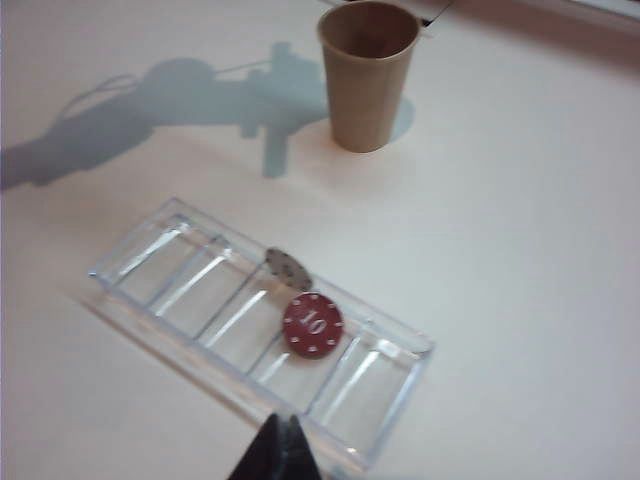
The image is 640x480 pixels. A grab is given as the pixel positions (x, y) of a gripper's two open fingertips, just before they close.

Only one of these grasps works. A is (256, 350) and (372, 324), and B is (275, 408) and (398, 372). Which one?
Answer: A

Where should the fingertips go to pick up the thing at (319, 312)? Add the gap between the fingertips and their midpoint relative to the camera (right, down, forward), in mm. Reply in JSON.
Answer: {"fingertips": [[264, 316], [350, 293]], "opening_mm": 57, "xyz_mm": [-11, 42, 290]}

